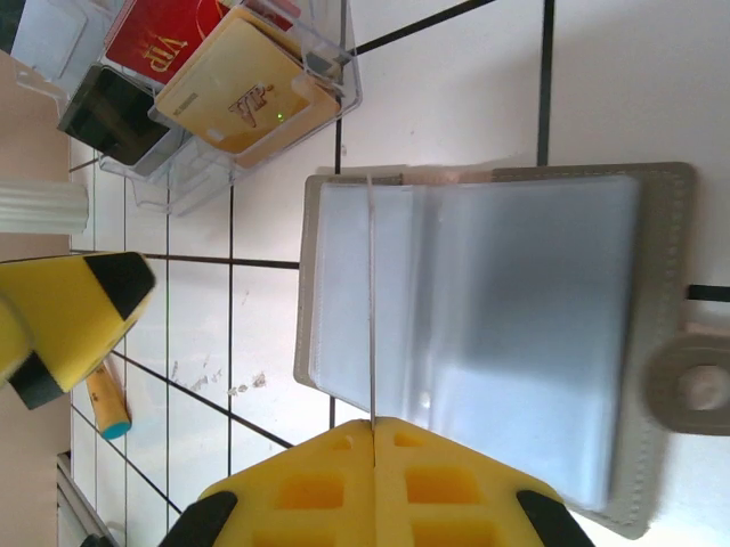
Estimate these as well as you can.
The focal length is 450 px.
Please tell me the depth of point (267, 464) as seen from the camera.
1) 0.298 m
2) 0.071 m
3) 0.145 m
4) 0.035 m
2) 0.071 m
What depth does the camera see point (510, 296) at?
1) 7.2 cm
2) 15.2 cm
2) 15.2 cm
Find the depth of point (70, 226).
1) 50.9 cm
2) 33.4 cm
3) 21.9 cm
1) 50.9 cm
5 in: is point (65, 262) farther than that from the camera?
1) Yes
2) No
1) Yes
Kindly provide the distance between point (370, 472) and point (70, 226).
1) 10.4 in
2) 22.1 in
2) 22.1 in
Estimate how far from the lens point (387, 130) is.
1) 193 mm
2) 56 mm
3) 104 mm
1) 193 mm
